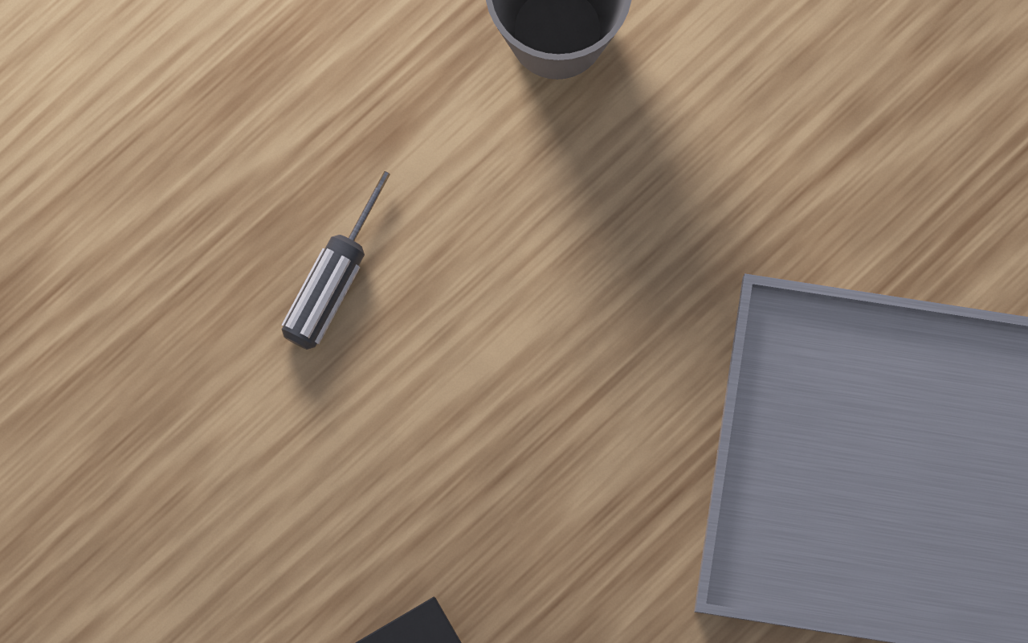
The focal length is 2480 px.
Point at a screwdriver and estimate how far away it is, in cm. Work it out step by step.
Location: (328, 283)
Edges: (295, 343), (387, 172)
Span in pixels = sqrt((387 - 295)**2 + (343 - 172)**2) = 194 px
Physical span ~ 10.2 cm
Distance = focal length * physical span / span in pixels = 2480 * 10.2 / 194 = 130.4 cm
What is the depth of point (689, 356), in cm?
128.4
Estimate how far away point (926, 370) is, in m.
1.279
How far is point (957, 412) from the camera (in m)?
1.276
